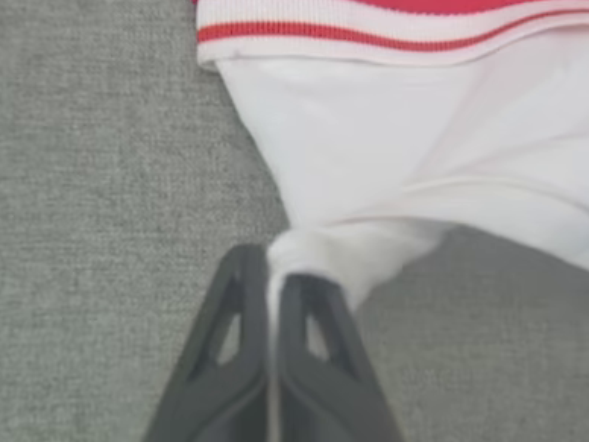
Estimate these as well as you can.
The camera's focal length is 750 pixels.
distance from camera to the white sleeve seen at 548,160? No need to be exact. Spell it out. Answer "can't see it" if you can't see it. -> fifteen centimetres
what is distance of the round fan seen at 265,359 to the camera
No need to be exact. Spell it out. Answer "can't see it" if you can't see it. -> can't see it
